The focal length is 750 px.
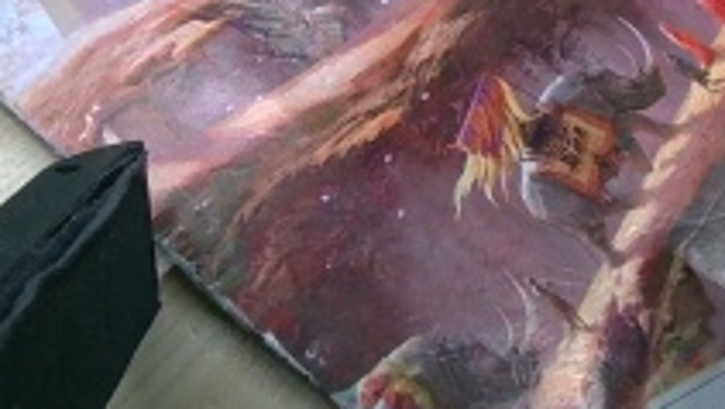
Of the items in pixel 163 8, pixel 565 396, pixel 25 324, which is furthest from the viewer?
pixel 163 8

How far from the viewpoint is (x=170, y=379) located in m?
0.101

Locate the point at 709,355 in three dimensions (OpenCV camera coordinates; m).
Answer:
(0.049, 0.021, 0.104)

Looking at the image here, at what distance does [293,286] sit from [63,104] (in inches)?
1.87

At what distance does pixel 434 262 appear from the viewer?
108 millimetres

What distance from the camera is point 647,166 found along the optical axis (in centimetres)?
11.7

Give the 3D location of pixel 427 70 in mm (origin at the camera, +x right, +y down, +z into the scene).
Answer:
(11, -22, 122)

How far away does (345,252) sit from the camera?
0.351ft

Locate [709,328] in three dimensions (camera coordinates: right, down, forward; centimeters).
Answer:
(4.9, 1.8, 10.6)

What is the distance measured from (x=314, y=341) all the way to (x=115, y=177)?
0.118ft

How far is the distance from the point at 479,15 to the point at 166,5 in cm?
5.4

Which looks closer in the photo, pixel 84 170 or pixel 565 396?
pixel 84 170

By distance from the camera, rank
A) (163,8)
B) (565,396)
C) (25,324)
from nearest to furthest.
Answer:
(25,324)
(565,396)
(163,8)

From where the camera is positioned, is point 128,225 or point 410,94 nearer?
point 128,225

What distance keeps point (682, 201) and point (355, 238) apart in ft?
0.169

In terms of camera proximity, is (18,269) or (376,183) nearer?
(18,269)

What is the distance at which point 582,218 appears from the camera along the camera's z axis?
0.113 m

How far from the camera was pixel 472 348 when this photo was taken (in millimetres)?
103

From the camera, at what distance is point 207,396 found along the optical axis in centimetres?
10.0

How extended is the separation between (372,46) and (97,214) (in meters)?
0.062

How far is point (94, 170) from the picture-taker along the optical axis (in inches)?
3.15

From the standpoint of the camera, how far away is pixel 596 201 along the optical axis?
4.51 inches
